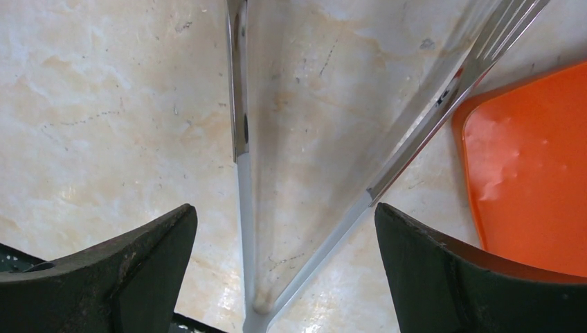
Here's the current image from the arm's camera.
Prompt: How far must you still advance to be level with the orange lid in inches?
Response: 1.7 in

Prompt: sideways move needed to align with the orange lid in inches?
Response: 5.2 in to the right

